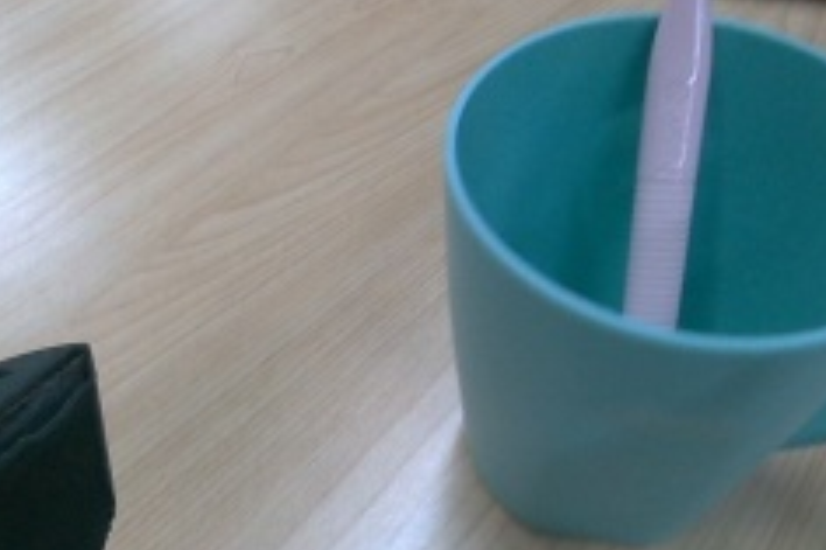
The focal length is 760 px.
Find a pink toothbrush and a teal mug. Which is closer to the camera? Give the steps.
Pink toothbrush: at (677, 75), depth: about 15.3 cm
Teal mug: at (628, 415), depth: about 13.0 cm
Comparison: 13.0 < 15.3
Answer: teal mug
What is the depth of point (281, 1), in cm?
33.9
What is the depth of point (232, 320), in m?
0.239
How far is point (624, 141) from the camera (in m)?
0.177
